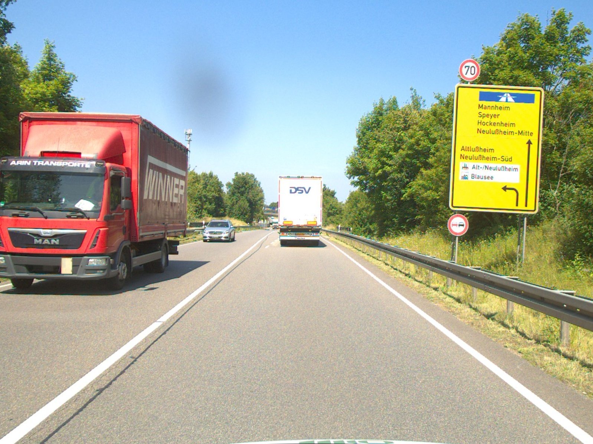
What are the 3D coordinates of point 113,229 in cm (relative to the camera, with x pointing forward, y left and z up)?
(1246, 376, -15)

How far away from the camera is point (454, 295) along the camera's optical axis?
12.3m

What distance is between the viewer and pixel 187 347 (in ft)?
23.4

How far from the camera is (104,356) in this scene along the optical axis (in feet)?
21.9

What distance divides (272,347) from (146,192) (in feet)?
25.5

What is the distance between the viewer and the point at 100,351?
6.92 meters

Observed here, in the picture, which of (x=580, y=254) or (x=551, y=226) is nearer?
(x=580, y=254)

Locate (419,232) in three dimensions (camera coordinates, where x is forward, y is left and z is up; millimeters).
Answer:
(38088, -7896, -652)

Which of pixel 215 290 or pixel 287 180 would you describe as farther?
pixel 287 180

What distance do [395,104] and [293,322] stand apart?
46.7m

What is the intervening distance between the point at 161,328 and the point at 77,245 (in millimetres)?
4958

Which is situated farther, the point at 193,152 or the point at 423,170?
the point at 423,170

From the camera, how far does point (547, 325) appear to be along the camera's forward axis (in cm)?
839

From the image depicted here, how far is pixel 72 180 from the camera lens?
1383cm

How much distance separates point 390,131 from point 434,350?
39632 mm

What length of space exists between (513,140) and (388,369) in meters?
12.4

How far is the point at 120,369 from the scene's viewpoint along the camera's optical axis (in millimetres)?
6099

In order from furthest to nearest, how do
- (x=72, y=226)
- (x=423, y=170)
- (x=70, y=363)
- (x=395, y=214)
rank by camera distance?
1. (x=395, y=214)
2. (x=423, y=170)
3. (x=72, y=226)
4. (x=70, y=363)

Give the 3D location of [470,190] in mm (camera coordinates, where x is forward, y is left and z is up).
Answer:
(16874, -4959, 859)

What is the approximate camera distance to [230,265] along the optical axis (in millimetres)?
20016

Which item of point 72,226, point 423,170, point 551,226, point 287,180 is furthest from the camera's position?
point 423,170

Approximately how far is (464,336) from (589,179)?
9152 mm

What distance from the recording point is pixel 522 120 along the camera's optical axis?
16.8 metres
